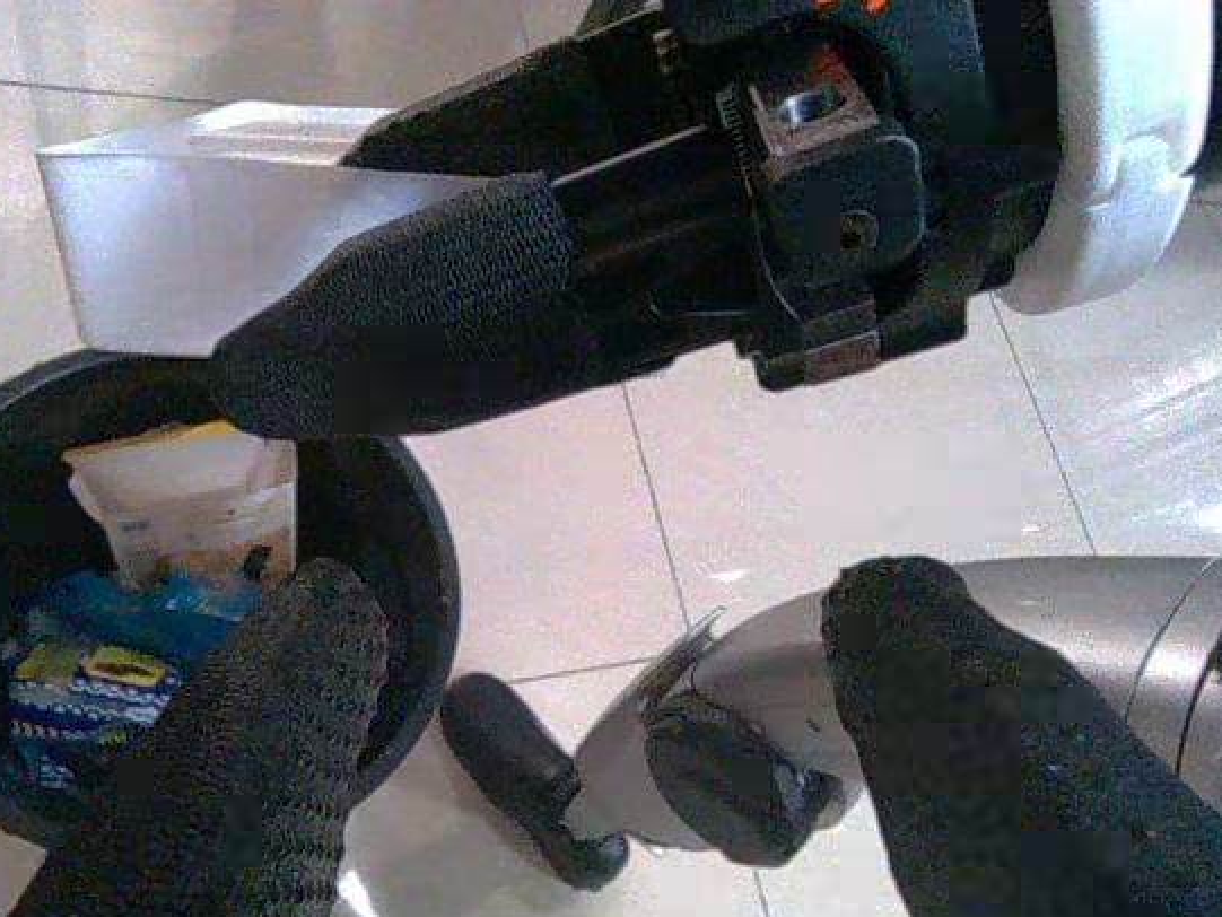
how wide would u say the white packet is 10.8 cm.
